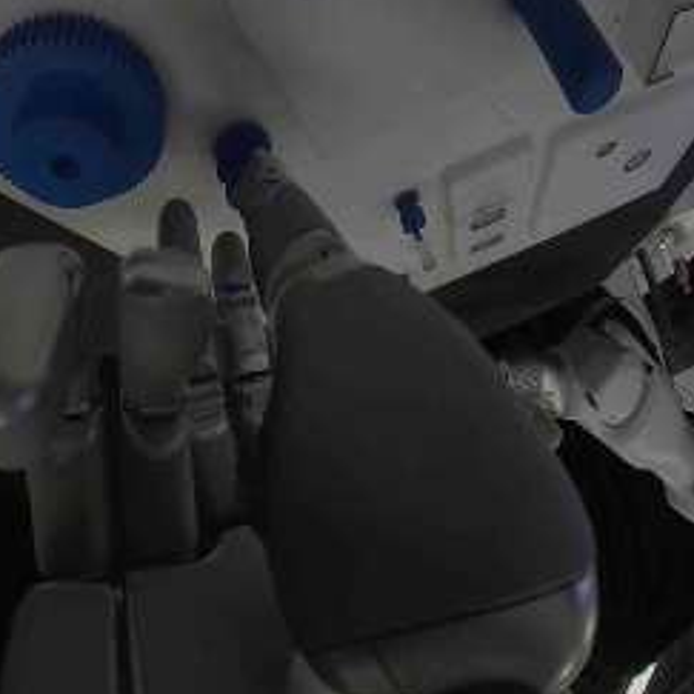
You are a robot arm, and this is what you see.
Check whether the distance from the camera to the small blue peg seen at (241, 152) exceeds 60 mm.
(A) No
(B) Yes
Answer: (B) Yes
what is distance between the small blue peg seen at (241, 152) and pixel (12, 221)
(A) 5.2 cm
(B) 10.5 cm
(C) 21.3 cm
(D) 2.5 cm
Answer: (B) 10.5 cm
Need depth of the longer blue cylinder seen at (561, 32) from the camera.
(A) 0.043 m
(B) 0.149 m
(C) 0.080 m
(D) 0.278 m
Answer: (C) 0.080 m
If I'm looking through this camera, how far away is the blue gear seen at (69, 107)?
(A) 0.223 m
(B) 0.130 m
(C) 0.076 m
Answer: (C) 0.076 m
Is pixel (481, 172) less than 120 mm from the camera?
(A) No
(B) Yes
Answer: (A) No
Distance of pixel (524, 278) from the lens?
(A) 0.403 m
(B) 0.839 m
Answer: (A) 0.403 m
